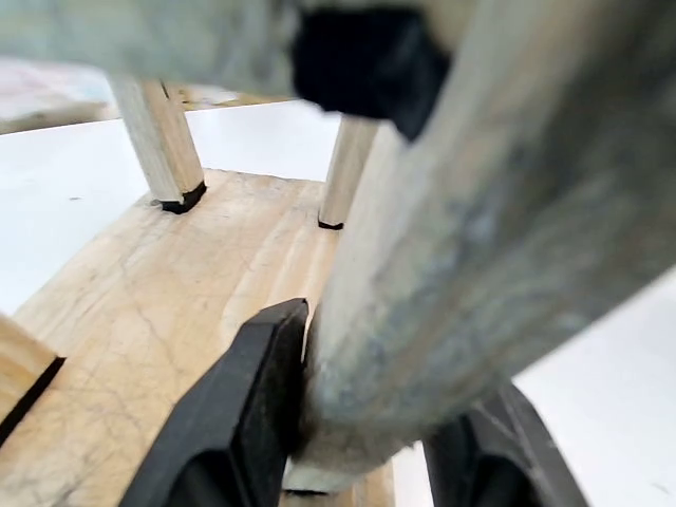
what depth is the spot at <453, 237> at
Give it in mm. Reply in plain English.

The spot at <453, 237> sits about 36 mm away.

What's the distance from my viewpoint to the spot at <187, 194> in mm? Reply in plain English.

Somewhere near 206 mm.

What distance separates the spot at <68, 425> from the camera in mm? Reply in plain English.

The camera is 101 mm from the spot at <68, 425>.

What's the distance from my viewpoint to the spot at <268, 338> in mm? Reply in plain English.

Approximately 67 mm.

